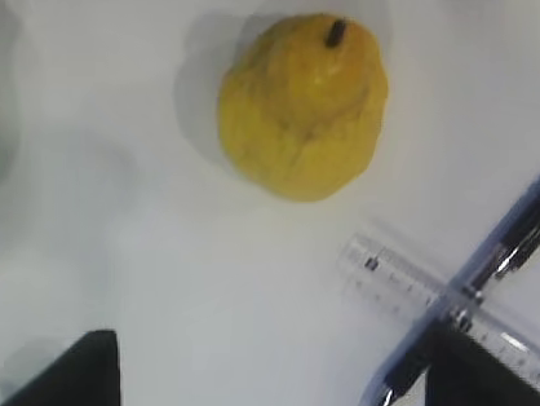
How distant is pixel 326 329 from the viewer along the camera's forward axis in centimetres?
29.1

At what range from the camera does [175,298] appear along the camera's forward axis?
0.291m

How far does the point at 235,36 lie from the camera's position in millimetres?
286

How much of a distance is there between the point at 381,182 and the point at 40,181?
155 millimetres

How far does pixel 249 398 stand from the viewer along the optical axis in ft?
0.961

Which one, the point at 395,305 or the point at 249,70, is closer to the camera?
the point at 249,70

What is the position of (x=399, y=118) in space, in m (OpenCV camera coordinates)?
(0.058, -0.038, 0.287)

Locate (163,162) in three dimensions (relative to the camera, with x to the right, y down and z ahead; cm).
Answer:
(-4.9, -1.9, 28.9)

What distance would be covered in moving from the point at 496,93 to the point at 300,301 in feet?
0.420

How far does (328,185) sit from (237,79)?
5.3 cm

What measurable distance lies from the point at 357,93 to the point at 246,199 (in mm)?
90

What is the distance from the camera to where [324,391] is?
293 millimetres

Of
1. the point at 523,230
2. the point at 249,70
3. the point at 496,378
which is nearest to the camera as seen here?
the point at 496,378

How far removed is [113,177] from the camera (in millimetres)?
289

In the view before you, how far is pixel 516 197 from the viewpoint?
28.8 cm

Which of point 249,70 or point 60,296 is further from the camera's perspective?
point 60,296

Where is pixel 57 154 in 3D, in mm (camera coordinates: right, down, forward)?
(-97, -22, 289)

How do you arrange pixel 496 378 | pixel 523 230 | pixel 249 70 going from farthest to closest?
pixel 523 230 > pixel 249 70 > pixel 496 378

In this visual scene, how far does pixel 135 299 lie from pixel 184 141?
0.076m

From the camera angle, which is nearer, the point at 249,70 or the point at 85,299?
the point at 249,70

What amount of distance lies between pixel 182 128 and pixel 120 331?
98 millimetres

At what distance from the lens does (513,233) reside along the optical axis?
28.5 cm

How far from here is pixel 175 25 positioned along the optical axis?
28.6 centimetres
